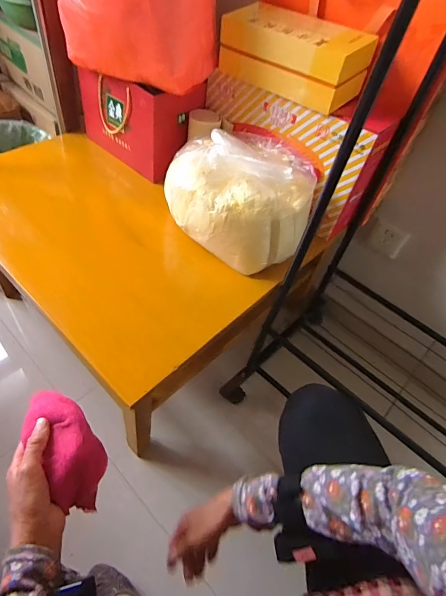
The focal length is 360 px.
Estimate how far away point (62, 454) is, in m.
0.414
